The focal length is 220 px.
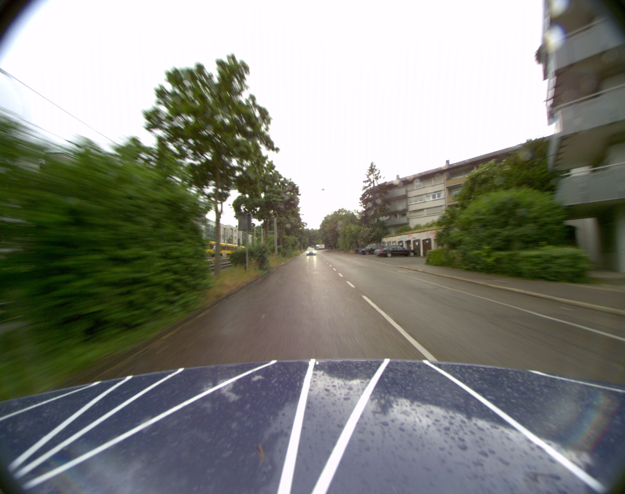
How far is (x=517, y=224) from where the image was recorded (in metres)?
9.87

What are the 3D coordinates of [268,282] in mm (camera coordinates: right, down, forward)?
(-2196, 1630, 10733)

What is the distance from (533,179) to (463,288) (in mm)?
16840

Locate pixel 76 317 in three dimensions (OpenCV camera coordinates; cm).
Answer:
(-317, 91, 293)

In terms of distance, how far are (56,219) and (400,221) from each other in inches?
1826

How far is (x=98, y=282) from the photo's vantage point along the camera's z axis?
320cm

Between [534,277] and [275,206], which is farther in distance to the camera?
[275,206]

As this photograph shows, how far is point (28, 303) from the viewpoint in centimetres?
273

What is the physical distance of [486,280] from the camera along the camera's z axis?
379 inches

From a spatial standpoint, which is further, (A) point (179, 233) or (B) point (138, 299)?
(A) point (179, 233)

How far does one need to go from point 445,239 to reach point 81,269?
15.8m

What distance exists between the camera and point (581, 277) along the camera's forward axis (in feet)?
24.1

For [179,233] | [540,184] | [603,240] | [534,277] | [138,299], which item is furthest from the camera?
[540,184]

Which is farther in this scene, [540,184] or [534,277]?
[540,184]

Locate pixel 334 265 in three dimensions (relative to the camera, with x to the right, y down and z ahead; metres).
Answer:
(1.80, 1.39, 19.30)

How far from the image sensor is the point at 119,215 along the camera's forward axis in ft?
11.2

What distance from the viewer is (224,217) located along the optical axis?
9.24 metres

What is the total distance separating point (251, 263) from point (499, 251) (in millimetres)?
11912

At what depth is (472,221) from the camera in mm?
11086

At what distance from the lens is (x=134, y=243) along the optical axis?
365 centimetres

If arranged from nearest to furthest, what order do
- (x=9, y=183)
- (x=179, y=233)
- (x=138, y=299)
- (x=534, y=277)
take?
1. (x=9, y=183)
2. (x=138, y=299)
3. (x=179, y=233)
4. (x=534, y=277)

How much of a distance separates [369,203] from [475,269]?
35.0m

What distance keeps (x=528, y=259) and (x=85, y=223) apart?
40.6ft
